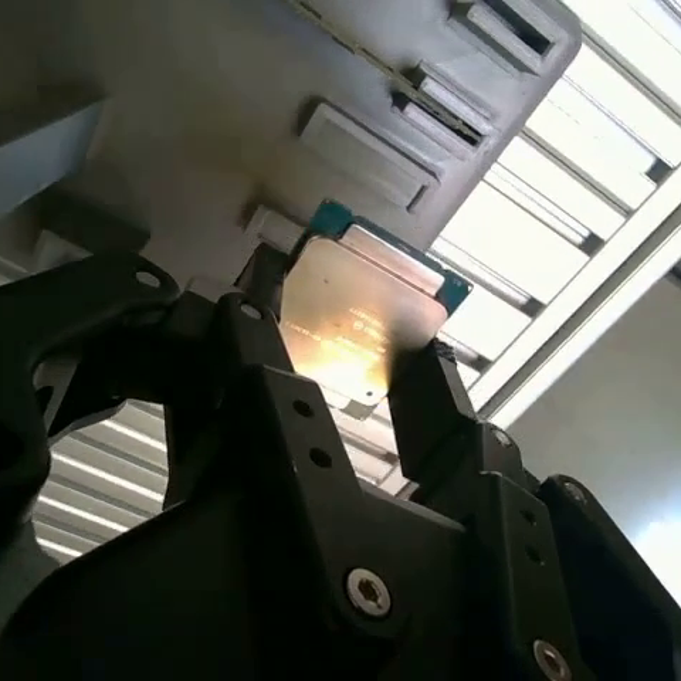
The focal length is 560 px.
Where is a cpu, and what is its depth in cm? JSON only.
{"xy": [359, 304], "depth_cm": 13.7}
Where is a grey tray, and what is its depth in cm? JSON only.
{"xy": [163, 85], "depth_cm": 21.6}
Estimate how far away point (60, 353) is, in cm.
8.4
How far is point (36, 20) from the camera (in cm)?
20.4
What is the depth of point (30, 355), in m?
0.08
